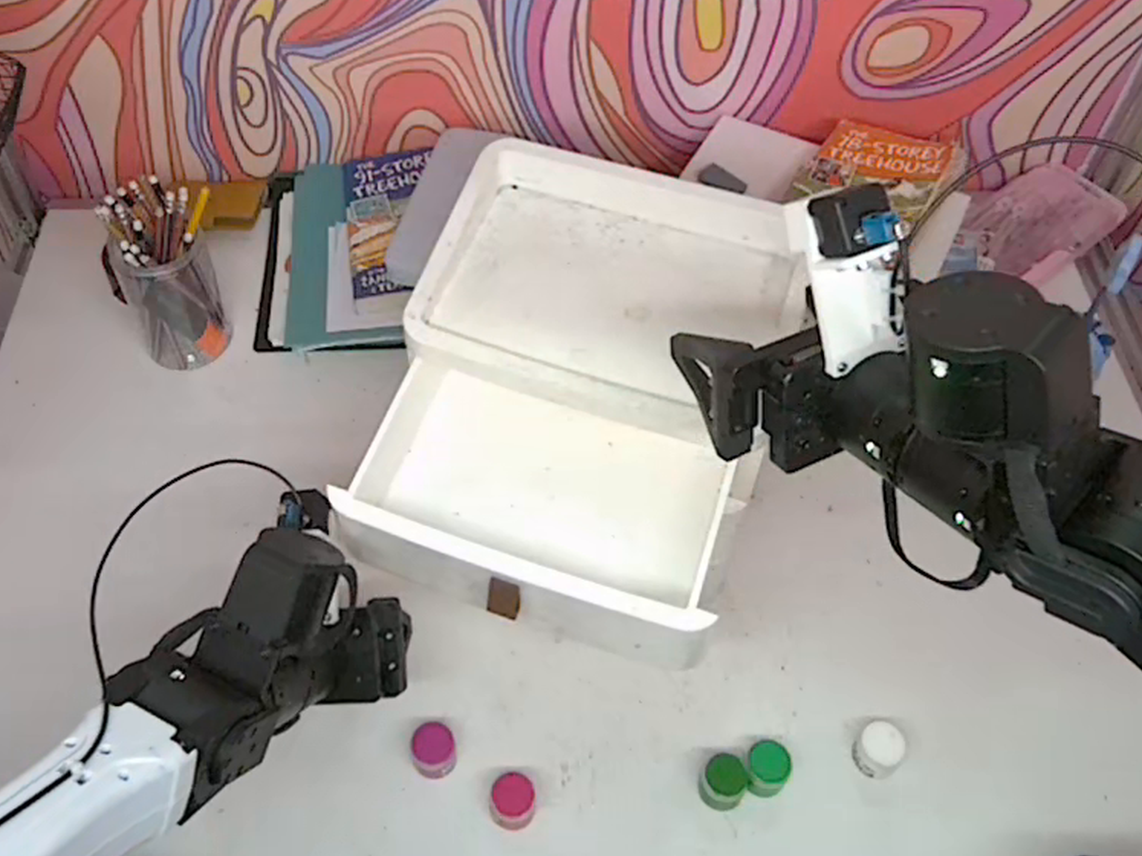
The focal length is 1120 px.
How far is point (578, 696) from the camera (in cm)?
88.7
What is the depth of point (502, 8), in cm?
109.3
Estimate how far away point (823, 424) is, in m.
0.580
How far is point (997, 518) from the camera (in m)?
0.501
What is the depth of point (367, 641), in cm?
77.2
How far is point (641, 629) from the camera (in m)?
0.695
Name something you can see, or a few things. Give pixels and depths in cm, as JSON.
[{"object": "magenta paint can", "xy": [512, 798], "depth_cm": 80.9}, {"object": "pencil cup", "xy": [152, 226], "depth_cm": 100.3}]
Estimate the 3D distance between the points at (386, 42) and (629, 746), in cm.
68.6
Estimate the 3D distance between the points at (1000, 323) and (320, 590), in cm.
42.3
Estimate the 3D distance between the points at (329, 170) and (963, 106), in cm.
67.8
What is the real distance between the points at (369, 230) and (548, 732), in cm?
51.5
